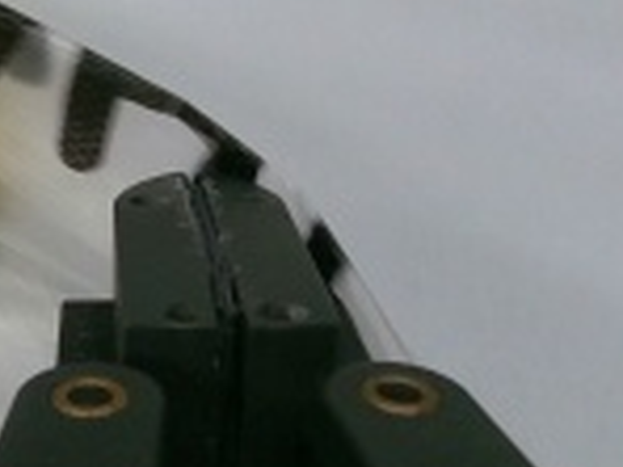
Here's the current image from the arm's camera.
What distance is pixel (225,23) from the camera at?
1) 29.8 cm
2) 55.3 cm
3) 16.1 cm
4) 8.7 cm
3
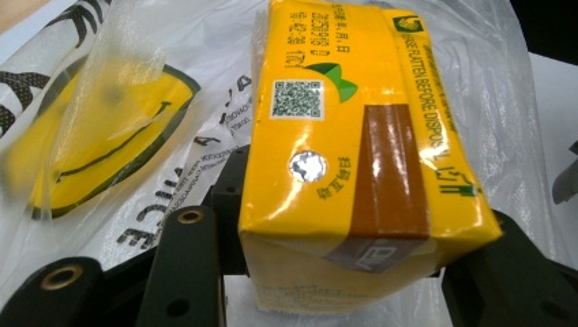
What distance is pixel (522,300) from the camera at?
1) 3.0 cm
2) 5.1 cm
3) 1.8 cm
2
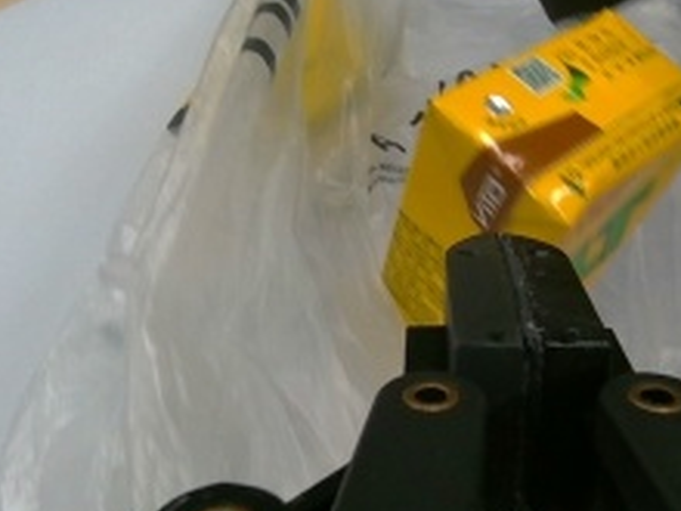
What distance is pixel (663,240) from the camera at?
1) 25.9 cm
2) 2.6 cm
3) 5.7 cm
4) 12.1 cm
1
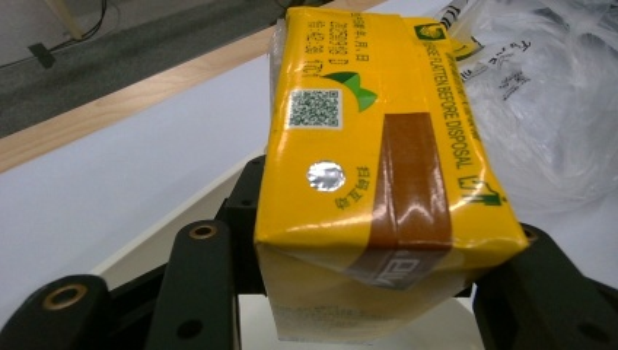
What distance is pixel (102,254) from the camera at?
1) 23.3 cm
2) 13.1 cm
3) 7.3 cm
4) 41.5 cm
1
